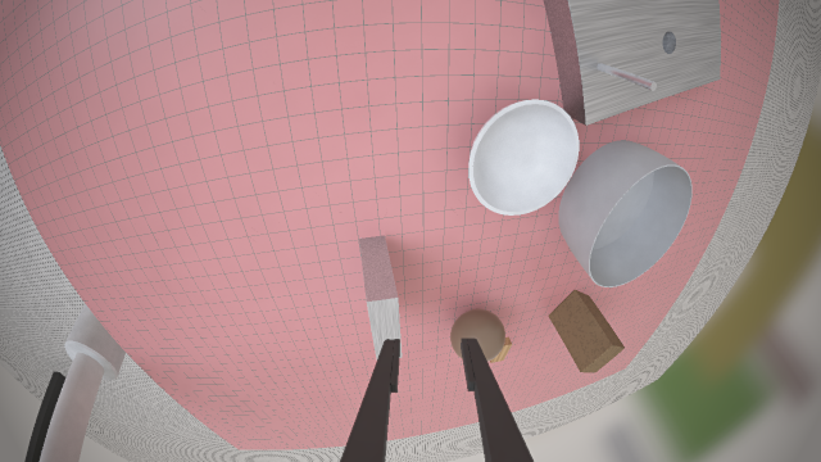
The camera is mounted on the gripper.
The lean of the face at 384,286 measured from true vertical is 0°.
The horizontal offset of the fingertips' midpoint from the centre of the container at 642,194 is 215mm.
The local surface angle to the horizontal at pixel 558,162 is 57°.
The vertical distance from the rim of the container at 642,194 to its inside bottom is 51mm.
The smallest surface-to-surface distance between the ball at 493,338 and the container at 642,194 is 96mm.
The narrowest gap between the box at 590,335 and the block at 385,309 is 210mm.
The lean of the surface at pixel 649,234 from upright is 4°.
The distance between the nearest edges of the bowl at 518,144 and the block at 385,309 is 75mm.
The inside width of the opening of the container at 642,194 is 128mm.
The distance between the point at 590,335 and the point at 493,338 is 126mm.
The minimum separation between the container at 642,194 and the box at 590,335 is 62mm.
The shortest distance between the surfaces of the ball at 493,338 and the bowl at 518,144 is 117mm.
